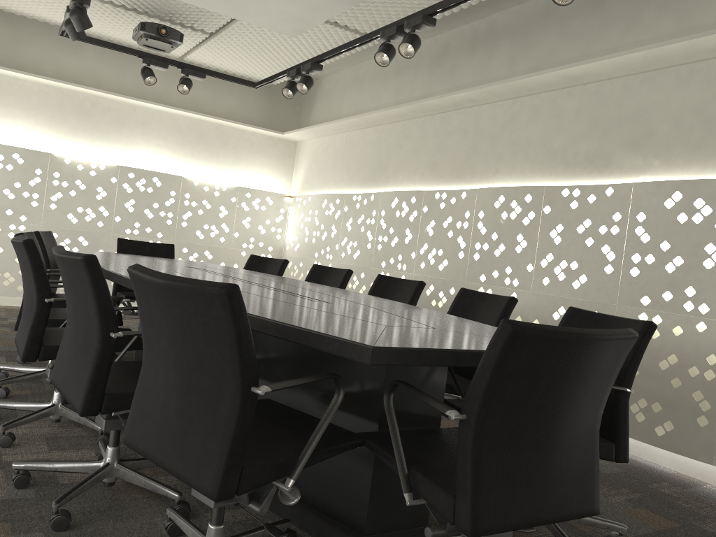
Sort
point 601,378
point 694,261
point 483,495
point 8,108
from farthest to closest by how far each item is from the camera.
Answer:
point 8,108 → point 694,261 → point 601,378 → point 483,495

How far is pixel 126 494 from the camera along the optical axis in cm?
196

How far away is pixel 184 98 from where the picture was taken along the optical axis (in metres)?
6.25

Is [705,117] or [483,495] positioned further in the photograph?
[705,117]

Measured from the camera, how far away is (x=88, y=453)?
2273 millimetres

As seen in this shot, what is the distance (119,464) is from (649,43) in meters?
3.27

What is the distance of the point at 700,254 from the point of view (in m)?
2.94

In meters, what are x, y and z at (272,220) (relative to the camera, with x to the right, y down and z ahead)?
(-0.93, -0.52, 6.71)

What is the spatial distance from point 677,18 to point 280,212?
4377 mm

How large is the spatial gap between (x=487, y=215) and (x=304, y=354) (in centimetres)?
254

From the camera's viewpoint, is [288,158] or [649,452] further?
[288,158]

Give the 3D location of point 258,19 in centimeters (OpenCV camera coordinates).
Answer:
(-59, -147, 365)

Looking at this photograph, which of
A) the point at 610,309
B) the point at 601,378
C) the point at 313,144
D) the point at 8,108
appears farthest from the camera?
the point at 313,144

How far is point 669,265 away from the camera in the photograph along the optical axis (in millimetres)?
3131

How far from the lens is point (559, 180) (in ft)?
12.4

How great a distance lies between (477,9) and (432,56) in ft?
2.18

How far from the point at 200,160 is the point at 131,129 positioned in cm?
73

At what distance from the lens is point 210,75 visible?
4.71 meters

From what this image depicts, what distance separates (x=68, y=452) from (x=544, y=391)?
179cm

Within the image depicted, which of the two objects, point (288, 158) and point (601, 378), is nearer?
point (601, 378)

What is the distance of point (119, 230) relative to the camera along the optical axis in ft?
19.3

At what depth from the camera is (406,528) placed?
1.78 m

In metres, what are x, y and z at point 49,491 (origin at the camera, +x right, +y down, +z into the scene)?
(-0.95, 0.69, 1.91)
